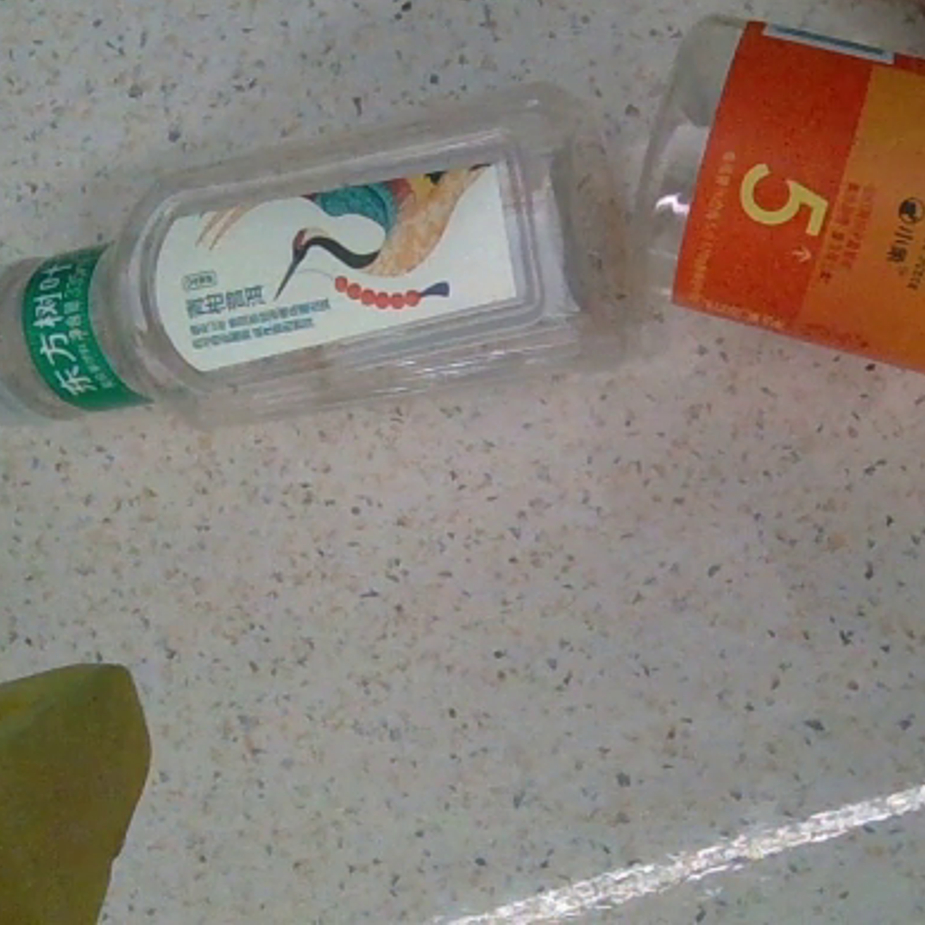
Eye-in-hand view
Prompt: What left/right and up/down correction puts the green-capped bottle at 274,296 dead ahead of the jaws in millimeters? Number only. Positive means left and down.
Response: [63, -3]

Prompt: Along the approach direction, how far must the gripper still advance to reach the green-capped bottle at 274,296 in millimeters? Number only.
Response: 102

